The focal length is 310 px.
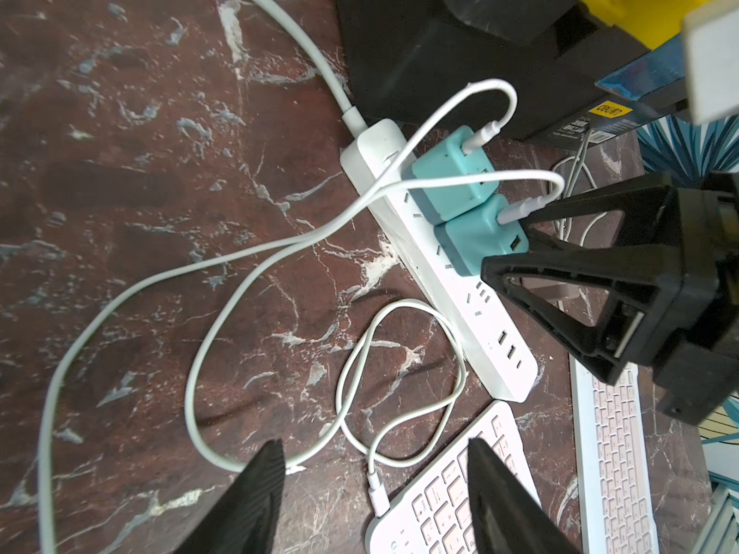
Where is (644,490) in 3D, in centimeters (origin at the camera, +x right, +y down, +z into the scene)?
(32.5, 23.6, 36.3)

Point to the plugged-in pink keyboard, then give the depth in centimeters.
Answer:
(439, 498), 21.4 centimeters

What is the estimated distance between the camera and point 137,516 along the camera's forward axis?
0.453ft

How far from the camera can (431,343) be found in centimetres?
23.4

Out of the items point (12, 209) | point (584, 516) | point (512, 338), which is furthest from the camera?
point (584, 516)

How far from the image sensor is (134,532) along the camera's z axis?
0.137 metres

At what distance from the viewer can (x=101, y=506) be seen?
0.133 m

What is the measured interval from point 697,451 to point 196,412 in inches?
27.66

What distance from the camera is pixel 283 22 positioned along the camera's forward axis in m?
0.204

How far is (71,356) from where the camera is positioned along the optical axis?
0.132 meters

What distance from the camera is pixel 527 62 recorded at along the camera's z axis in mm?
193

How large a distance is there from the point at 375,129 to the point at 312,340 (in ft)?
0.435

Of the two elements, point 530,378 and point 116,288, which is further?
point 530,378

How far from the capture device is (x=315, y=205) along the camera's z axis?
0.660 feet

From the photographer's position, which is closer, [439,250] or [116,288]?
[116,288]

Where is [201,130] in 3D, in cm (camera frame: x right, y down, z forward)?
(-9.3, -7.6, 17.2)

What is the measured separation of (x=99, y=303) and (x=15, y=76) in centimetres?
9.9

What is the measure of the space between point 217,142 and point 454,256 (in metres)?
0.161
